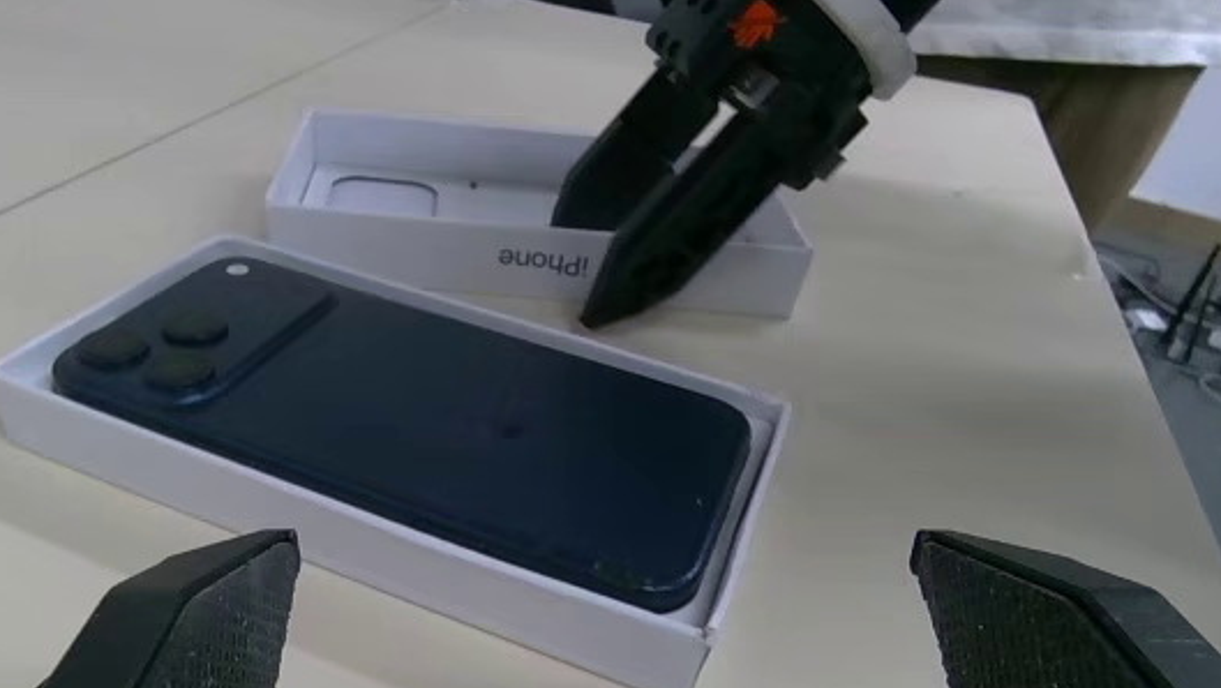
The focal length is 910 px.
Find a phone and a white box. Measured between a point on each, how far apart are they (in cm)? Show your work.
Phone: pixel (238, 361), depth ~ 20.9 cm
White box: pixel (654, 654), depth ~ 17.1 cm
Offset in the image plane ~ 10.9 cm
Depth offset = 20.9 - 17.1 = 3.8 cm
Total distance = sqrt(offset in the image plane**2 + depth offset**2) = sqrt(10.9**2 + 3.8**2) = 11.5 cm
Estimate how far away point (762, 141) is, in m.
0.243
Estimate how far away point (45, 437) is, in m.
0.207
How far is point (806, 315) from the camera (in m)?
0.309
